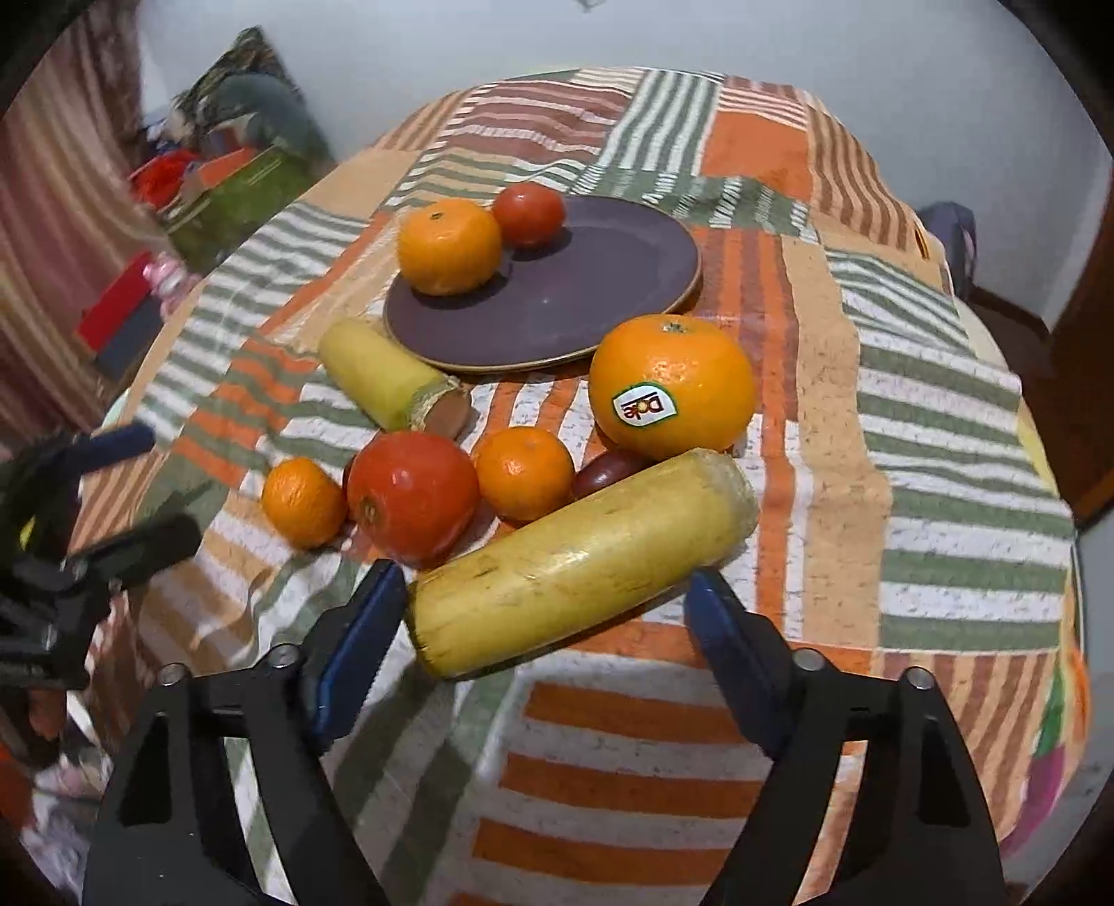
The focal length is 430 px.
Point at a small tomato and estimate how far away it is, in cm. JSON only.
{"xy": [527, 214], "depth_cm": 24.0}
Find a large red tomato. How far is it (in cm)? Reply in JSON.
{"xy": [411, 495], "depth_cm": 13.1}
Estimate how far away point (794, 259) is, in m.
0.23
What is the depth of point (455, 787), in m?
0.10
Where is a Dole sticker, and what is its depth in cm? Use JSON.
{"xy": [644, 404], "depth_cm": 13.2}
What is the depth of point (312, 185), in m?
1.21
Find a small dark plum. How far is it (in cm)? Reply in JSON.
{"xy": [606, 470], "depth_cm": 14.6}
